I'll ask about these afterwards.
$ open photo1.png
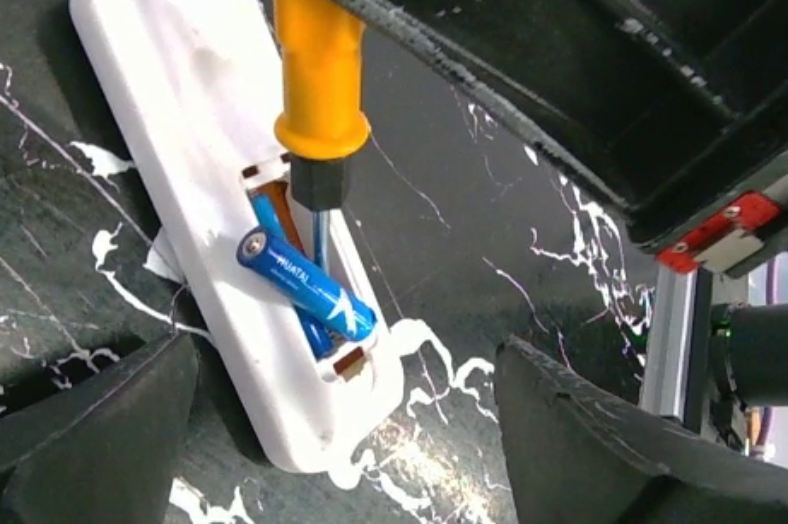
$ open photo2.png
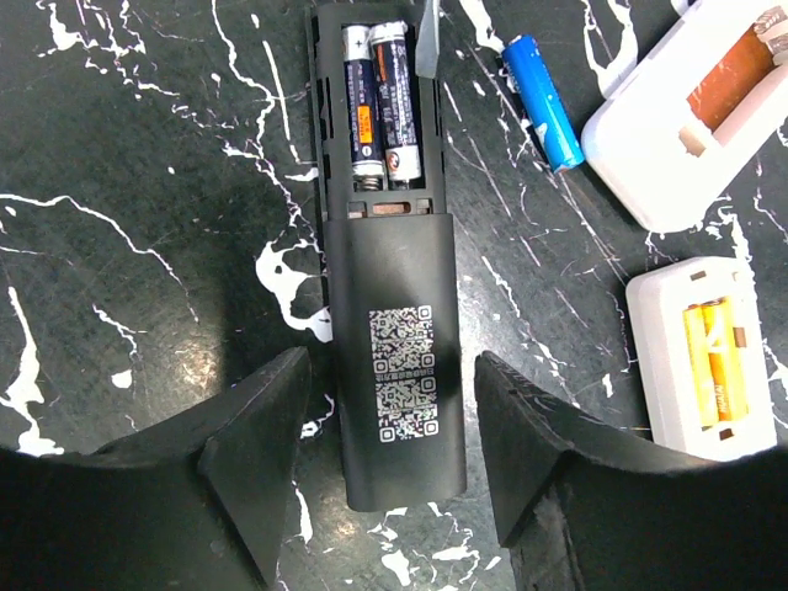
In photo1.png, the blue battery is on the left.
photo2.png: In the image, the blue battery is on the right.
